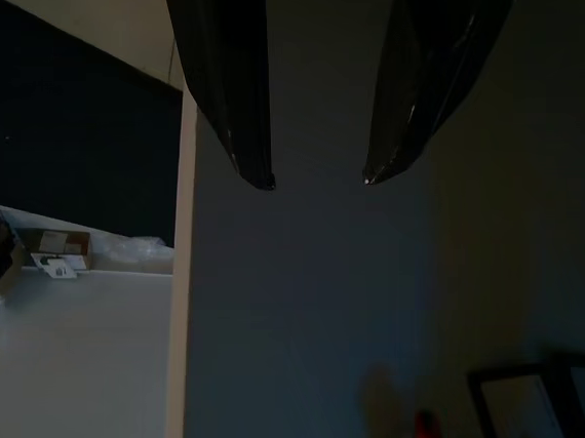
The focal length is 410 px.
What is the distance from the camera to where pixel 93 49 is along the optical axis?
92.7cm

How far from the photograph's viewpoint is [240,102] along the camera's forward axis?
77 mm

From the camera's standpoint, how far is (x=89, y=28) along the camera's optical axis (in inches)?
35.09

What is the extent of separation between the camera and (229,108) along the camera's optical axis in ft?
0.253

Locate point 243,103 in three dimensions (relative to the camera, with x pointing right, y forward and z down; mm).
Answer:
(-9, 77, -22)

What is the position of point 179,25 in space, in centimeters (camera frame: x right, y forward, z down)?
(-2.0, 7.1, -3.4)

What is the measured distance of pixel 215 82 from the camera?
0.074 m

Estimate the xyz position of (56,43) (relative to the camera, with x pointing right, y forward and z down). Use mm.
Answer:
(-527, 907, -393)

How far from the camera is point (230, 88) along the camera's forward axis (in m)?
0.073

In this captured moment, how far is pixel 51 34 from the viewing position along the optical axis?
0.891 metres

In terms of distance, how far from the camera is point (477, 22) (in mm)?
65

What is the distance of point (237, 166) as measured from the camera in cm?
9.5
